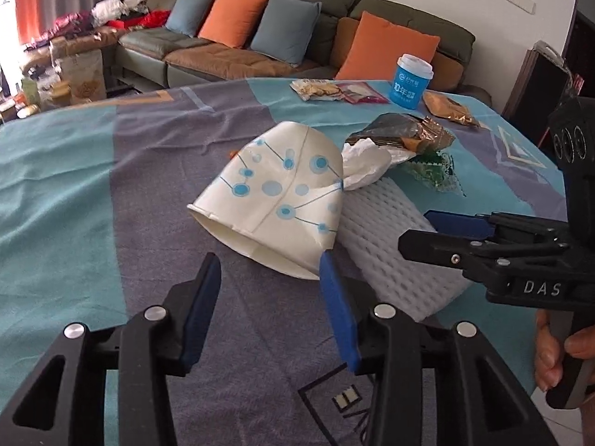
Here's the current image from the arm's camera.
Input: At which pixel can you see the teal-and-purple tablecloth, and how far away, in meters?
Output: (50, 183), 0.18 m
